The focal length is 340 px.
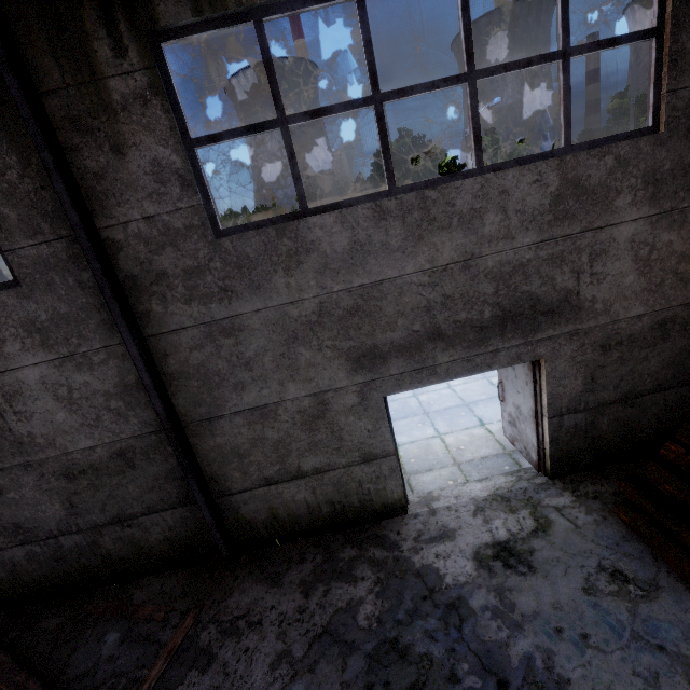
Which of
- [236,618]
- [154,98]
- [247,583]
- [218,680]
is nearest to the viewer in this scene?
[154,98]

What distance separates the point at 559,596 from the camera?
407cm

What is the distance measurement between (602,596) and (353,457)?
131 inches

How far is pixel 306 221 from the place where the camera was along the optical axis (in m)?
4.20

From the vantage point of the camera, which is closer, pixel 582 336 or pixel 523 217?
pixel 523 217

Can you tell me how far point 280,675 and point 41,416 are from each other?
4.48 m

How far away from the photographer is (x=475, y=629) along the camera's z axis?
3.96 meters

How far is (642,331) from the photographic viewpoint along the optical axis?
4973mm

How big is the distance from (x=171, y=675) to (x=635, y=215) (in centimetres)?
820

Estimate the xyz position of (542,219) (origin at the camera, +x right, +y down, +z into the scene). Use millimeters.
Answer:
(2518, -1598, 4391)

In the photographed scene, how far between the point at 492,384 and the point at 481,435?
2.26 m

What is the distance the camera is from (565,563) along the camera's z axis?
14.5ft

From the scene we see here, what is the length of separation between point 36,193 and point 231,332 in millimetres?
2606

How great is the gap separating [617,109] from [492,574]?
139ft

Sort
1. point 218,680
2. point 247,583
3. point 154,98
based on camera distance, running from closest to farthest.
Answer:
point 154,98
point 218,680
point 247,583

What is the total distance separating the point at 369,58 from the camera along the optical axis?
3795 millimetres

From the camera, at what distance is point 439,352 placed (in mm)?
4844

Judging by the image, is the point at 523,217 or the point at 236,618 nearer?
the point at 523,217

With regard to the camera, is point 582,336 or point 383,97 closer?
point 383,97

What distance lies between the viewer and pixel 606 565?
428cm

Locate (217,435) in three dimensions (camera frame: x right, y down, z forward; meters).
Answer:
(-1.85, 1.30, 4.98)

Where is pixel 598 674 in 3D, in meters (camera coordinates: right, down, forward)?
(2.48, 3.22, 3.37)

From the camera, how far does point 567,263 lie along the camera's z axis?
459 centimetres
